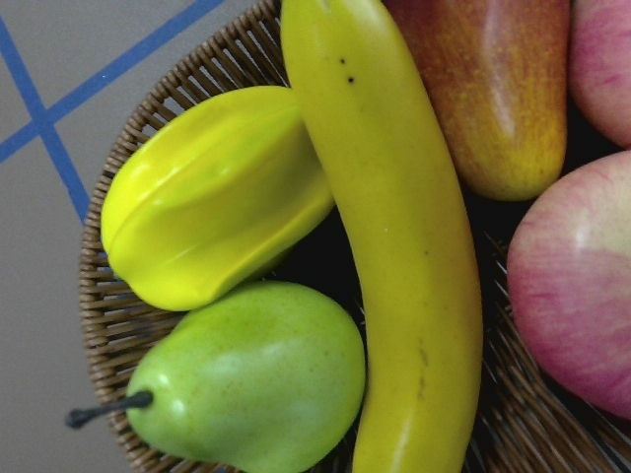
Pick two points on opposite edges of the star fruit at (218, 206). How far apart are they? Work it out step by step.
Real span ≈ 6.2 cm
Endpoints: (166, 125), (260, 269)
Apparent span = √((260 - 166)² + (269 - 125)²) = 172 px
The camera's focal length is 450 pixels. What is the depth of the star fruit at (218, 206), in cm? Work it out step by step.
Depth = focal length × real span / apparent span = 450 × 6.2 / 172 = 16.2 cm
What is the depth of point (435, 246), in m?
0.140
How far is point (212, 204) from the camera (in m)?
0.151
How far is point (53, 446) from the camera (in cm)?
23.5
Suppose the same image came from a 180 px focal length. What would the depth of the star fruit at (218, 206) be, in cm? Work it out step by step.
Depth = focal length × real span / apparent span = 180 × 6.2 / 172 = 6.5 cm
